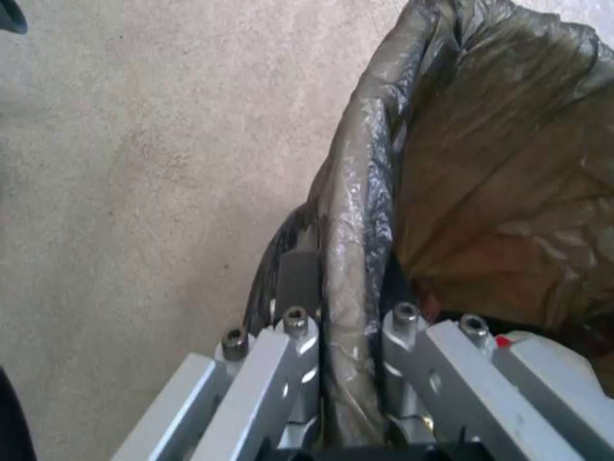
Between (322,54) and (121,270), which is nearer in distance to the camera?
(121,270)

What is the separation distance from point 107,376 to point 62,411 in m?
0.050

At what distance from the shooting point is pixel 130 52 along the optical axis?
409mm

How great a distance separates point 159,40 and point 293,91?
0.188 m

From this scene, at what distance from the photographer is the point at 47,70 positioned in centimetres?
38.9

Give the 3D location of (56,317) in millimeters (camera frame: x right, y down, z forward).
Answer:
(-272, 70, 339)

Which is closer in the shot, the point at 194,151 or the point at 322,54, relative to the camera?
the point at 194,151

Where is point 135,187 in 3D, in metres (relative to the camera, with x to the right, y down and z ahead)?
(-0.206, -0.040, 0.377)

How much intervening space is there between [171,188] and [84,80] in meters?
0.154

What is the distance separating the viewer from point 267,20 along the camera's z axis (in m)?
0.460

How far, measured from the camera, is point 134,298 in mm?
360

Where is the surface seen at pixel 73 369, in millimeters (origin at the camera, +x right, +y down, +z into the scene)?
(-254, 113, 339)

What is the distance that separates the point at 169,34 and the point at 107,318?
28.8 centimetres

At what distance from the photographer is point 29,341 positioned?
333mm

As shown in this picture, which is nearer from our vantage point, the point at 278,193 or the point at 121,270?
the point at 121,270

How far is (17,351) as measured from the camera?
1.092 ft

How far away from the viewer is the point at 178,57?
42.3cm

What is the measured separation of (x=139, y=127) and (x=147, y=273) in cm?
13.9

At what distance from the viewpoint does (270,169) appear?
424mm

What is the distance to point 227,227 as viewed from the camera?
0.396m

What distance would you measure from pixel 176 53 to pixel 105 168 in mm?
148
